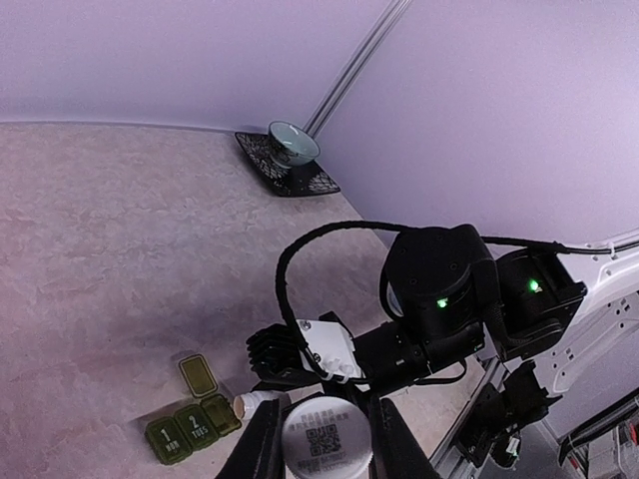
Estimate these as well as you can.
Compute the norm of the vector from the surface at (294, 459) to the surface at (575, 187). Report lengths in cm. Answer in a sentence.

Measured point to point, the surface at (294, 459) and the surface at (575, 187) are 71.4 centimeters apart.

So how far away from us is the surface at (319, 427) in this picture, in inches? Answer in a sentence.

The surface at (319, 427) sits 3.2 inches from the camera.

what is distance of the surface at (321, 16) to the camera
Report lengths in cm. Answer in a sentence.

Relative to the camera, the surface at (321, 16) sits at a depth of 65.2 centimeters.

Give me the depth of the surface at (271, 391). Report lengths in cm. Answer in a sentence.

The z-distance from the camera to the surface at (271, 391) is 29.3 centimeters.

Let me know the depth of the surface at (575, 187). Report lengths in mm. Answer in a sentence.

The surface at (575, 187) appears at a camera distance of 557 millimeters.

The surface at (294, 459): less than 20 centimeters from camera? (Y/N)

Y

